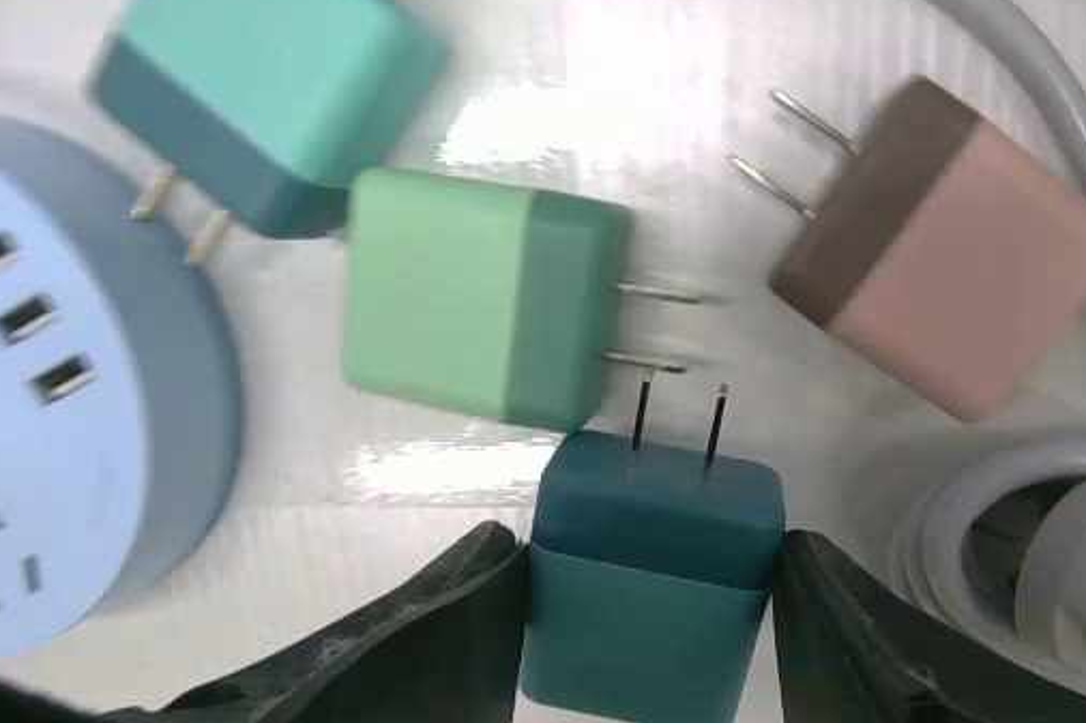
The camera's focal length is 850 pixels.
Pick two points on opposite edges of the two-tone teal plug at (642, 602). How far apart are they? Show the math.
Real span ≈ 4.8 cm
Endpoints: (619, 717), (674, 446)
Apparent span = √((674 − 619)² + (717 − 446)²) = 277 px
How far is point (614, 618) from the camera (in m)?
0.14
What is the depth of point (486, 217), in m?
0.14
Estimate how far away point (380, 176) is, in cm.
14.1
